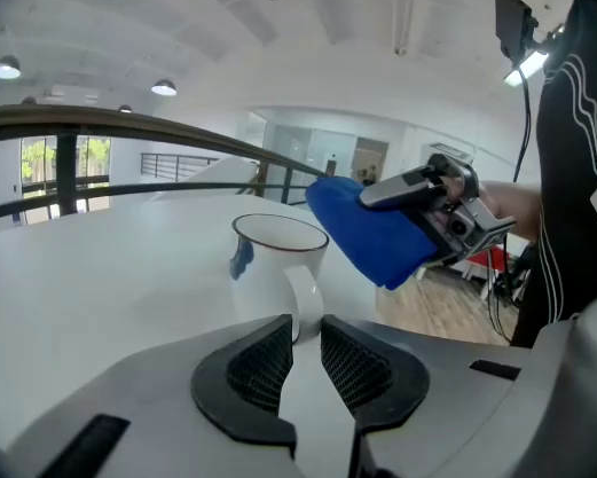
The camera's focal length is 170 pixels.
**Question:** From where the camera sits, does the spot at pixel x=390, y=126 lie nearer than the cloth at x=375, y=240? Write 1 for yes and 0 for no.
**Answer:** 0

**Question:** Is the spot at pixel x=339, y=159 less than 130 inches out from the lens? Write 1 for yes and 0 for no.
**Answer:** 0

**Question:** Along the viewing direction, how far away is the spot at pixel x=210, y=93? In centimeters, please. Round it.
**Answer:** 335 centimeters

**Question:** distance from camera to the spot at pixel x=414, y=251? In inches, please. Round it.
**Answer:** 6 inches

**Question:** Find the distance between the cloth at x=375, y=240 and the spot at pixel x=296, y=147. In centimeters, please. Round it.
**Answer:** 567 centimeters

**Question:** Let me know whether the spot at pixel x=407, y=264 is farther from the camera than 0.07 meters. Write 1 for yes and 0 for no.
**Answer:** 1

